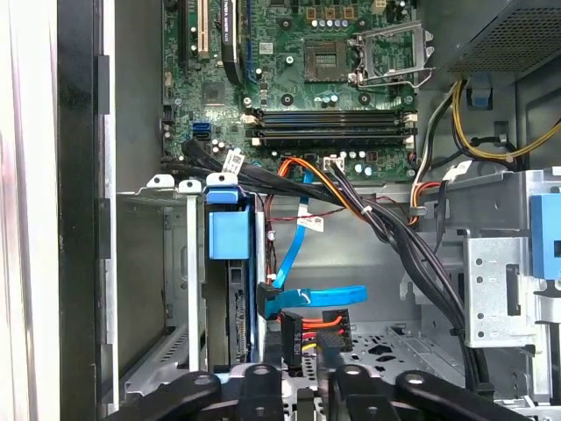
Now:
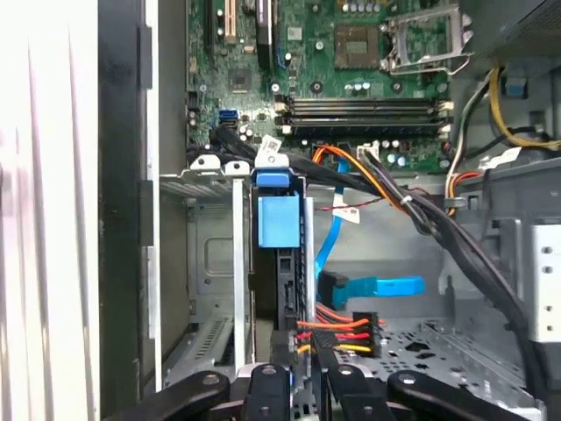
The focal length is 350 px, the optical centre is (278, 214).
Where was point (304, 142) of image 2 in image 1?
[274, 153]
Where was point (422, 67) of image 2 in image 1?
[389, 80]
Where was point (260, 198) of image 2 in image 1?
[211, 213]
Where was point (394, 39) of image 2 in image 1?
[361, 53]
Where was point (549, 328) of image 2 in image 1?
[480, 334]
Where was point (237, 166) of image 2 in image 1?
[189, 184]
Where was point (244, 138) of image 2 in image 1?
[216, 149]
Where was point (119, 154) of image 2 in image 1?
[78, 175]
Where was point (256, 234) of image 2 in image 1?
[207, 247]
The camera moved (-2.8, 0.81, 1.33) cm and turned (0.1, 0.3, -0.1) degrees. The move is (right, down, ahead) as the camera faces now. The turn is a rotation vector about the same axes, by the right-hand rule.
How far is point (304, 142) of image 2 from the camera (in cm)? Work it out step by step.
Match in image 1: (274, 153)
Lens distortion: small
Without the rotation = (274, 153) rotated by (-0.1, -0.3, 0.1) degrees = (272, 154)
Disparity in x = 272 - 304 = -32 px
Pixels from centre = 272 - 278 = -6 px
Depth = (focal length * move right - pixels from centre * move ahead) / disparity = (350 * (-2.8) - (-6) * 1.33) / (-32) = (-980 - (-7.98)) / (-32) = -972.02 / (-32) = 30.4 cm
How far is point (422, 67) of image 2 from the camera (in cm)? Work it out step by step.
Match in image 1: (389, 80)
Lens distortion: small
Without the rotation = (389, 80) rotated by (-0.1, -0.3, 0.1) degrees = (387, 81)
Disparity in x = 387 - 422 = -35 px
Pixels from centre = 387 - 278 = 109 px
Depth = (focal length * move right - pixels from centre * move ahead) / disparity = (350 * (-2.8) - 109 * 1.33) / (-35) = (-980 - 144.97) / (-35) = -1124.97 / (-35) = 32.1 cm
